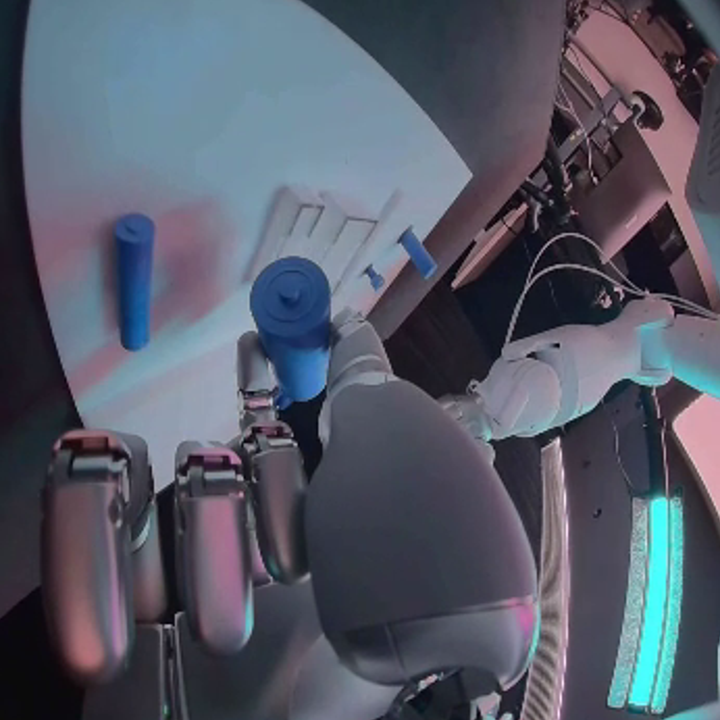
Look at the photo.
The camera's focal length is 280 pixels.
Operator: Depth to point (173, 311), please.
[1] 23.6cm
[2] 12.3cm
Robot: 2
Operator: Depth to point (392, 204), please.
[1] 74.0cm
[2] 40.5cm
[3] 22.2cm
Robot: 3
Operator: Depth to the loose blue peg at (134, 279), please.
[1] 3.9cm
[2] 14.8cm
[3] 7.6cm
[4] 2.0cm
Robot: 3
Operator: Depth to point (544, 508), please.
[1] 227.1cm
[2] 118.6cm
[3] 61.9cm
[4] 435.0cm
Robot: 1
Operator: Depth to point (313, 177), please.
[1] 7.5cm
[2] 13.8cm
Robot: 2
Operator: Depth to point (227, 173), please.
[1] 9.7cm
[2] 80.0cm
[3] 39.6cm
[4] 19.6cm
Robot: 1
